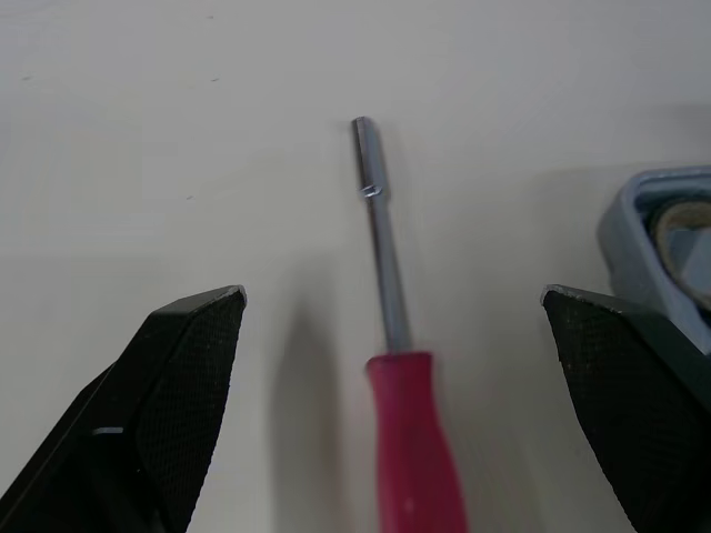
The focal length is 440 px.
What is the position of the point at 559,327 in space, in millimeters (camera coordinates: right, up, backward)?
(44, -13, -93)

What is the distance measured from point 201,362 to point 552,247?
0.396 feet

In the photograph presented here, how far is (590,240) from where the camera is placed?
150mm

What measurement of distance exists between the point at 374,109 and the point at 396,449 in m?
0.124

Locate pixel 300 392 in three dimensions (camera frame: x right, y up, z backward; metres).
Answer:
(-0.016, -0.036, -0.124)

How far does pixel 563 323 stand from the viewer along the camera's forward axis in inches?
3.61

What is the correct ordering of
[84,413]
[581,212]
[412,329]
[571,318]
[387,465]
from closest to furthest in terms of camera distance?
1. [84,413]
2. [571,318]
3. [387,465]
4. [412,329]
5. [581,212]

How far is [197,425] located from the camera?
7.2 cm

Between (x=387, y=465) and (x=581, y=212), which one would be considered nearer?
(x=387, y=465)

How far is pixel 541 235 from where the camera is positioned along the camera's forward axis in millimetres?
149

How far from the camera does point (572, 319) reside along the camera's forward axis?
88 mm

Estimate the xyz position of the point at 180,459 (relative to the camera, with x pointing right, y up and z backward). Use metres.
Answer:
(-0.026, -0.029, -0.066)

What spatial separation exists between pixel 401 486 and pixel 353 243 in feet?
0.241

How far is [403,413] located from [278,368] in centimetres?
3.8

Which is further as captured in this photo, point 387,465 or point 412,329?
point 412,329

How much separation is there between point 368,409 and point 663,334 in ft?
0.252

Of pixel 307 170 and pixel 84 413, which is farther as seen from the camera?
pixel 307 170

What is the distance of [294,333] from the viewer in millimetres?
132

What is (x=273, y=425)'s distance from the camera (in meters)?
0.120

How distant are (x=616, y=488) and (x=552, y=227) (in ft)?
0.319

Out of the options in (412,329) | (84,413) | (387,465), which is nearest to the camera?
(84,413)

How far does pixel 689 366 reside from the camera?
2.41 inches

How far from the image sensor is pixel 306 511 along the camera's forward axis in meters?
0.111
